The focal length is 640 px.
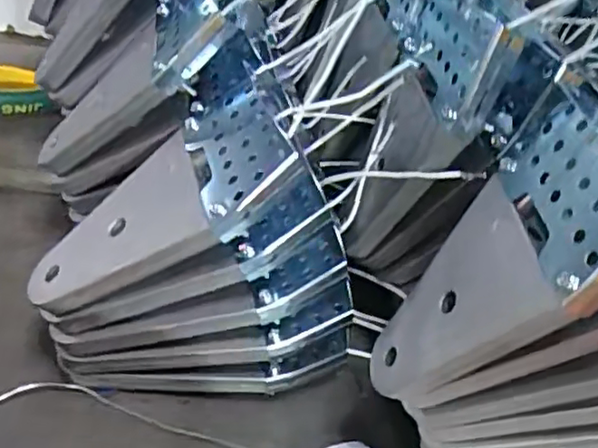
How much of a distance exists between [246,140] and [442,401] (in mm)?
132

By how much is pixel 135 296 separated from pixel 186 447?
0.267 feet

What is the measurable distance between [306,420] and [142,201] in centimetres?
13.8

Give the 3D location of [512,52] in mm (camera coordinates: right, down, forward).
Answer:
(78, -63, 226)

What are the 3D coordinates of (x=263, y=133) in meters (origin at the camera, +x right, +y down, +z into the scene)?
(-0.014, -0.037, 0.262)

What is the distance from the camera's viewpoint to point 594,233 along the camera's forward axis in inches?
7.43

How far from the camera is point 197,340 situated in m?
0.303

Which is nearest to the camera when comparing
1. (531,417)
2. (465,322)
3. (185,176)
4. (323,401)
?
(465,322)

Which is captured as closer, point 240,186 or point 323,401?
point 240,186

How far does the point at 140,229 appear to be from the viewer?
0.279 m

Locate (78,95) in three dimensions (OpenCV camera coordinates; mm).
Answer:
(-126, -74, 374)

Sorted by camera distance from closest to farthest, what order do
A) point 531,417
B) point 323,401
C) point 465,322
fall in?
point 465,322
point 531,417
point 323,401

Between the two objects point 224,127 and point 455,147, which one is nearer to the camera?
point 455,147

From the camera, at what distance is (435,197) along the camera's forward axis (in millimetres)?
268

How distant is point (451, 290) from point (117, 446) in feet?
0.578

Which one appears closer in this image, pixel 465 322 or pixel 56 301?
pixel 465 322

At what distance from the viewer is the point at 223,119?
0.284 m

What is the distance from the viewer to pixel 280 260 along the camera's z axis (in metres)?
0.277

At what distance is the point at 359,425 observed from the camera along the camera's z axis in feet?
1.080

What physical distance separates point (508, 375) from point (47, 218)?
29.3cm

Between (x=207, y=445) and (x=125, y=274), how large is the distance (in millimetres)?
95

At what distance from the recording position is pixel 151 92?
0.297 meters

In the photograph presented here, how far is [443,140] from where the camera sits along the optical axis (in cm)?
24.4
